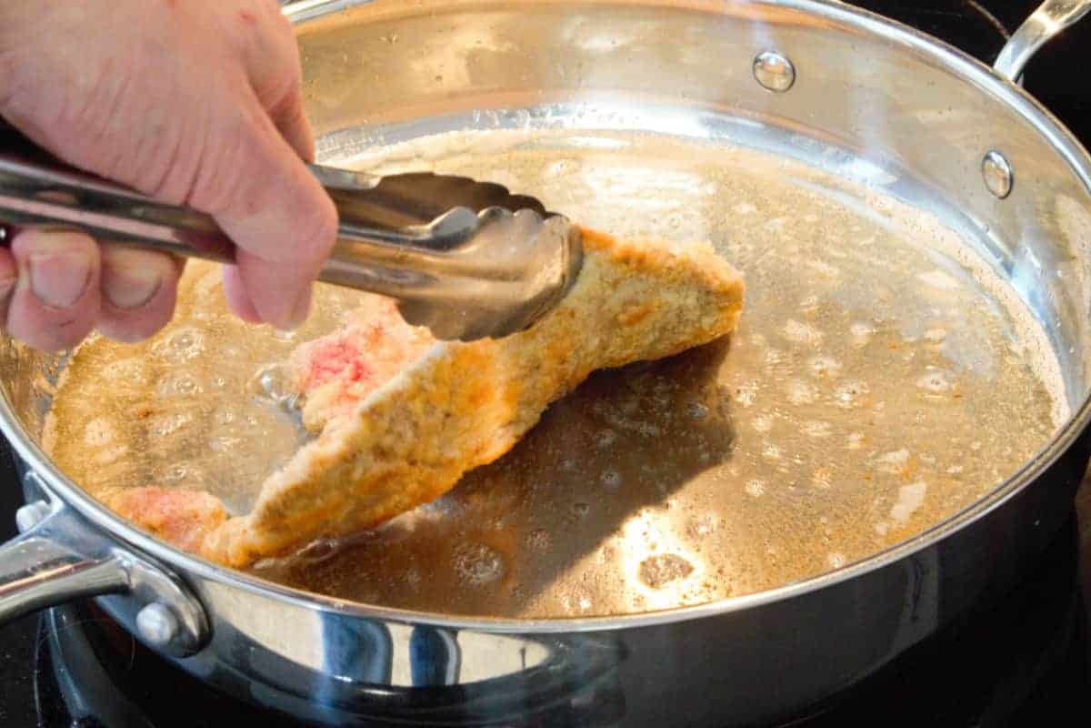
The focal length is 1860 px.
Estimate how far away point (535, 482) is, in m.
0.517
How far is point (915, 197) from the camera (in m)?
0.638
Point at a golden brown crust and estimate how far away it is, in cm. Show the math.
Position in the image: (484, 396)
Endpoints: (208, 558), (724, 261)
Size in the image = √((724 - 208)² + (558 - 261)²) = 595 px
Real size ≈ 16.0 cm
Depth = focal length · real size / size in the image = 1860 · 16.0 / 595 = 50.0 cm
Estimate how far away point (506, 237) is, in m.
0.474
